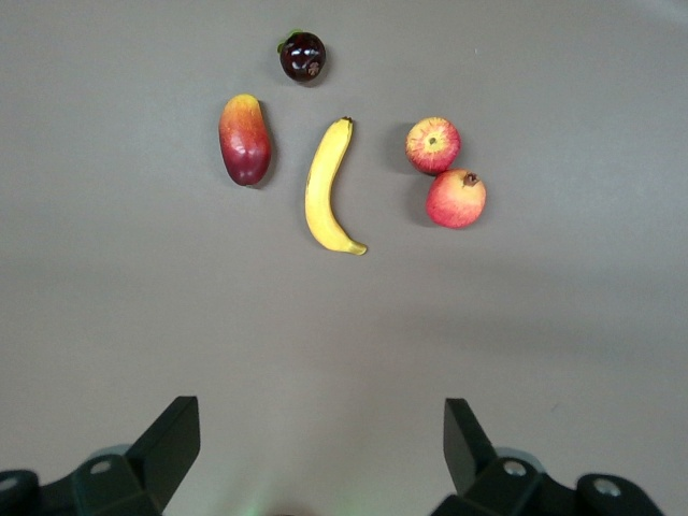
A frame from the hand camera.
**Question:** Along the viewing direction, how far away is the banana at (328, 189)? I need it in metres. No need to be exact. Number only.
**Answer:** 0.58

**Question:** For this image, determine the depth of pixel (333, 44). I need it in metres. No need to be exact. Number only.
**Answer:** 0.57

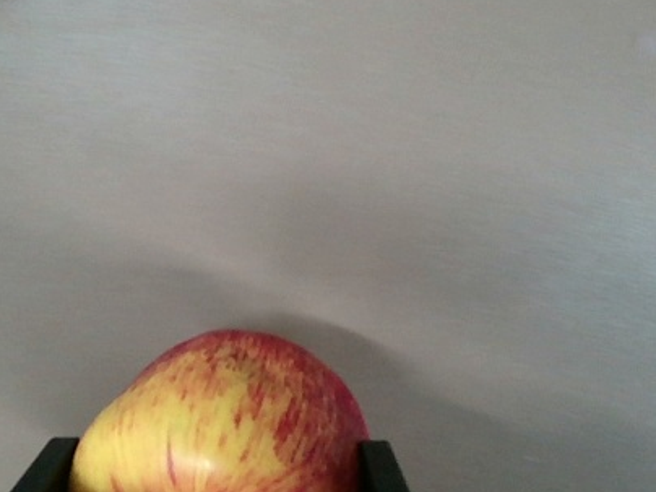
**Question:** Along the viewing direction, how far away is the apple at (218, 476)? I need it in metres. No need to be exact. Number only.
**Answer:** 0.12

**Question:** For this image, determine the depth of pixel (309, 224). I need it in metres. No need to be exact. Number only.
**Answer:** 0.20

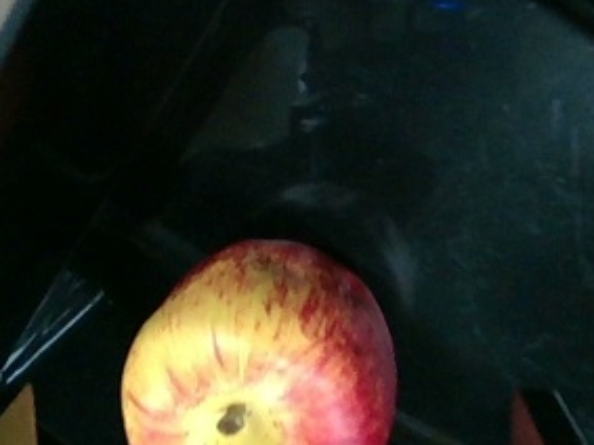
**Question:** Along the viewing direction, how far away is pixel (523, 87)? I need it in metres. No need to be exact. Number only.
**Answer:** 0.23

**Question:** For this image, determine the depth of the red-and-yellow apple at (259, 393). I need it in metres. No need to be exact. Number only.
**Answer:** 0.20

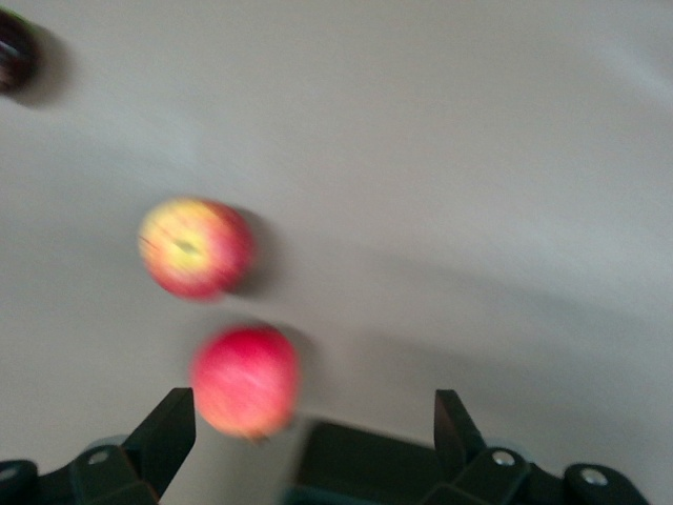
**Question:** Along the viewing direction, how far away is the round red fruit at (245, 379)? I need it in metres. No need to be exact. Number only.
**Answer:** 0.27

**Question:** For this image, determine the depth of pixel (18, 385). I need it in metres. No need to be exact. Number only.
**Answer:** 0.35

